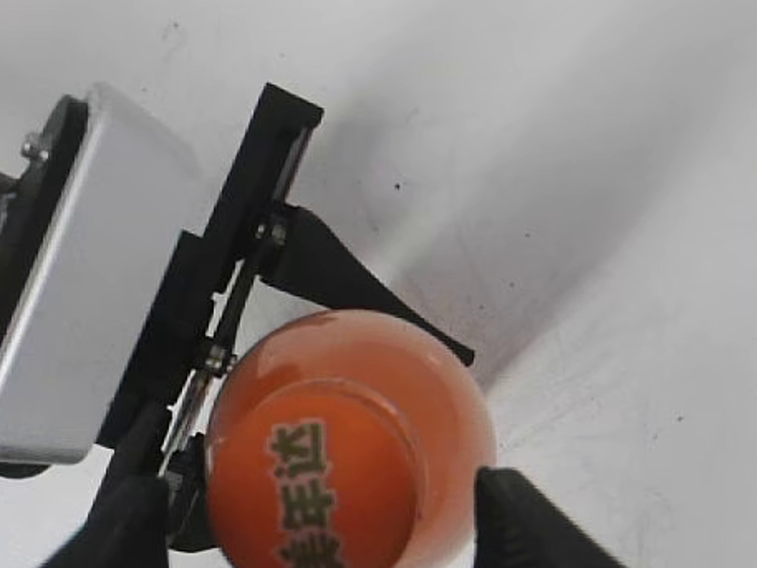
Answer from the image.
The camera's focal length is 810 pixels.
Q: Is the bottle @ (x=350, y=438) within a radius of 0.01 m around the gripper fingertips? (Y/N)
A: N.
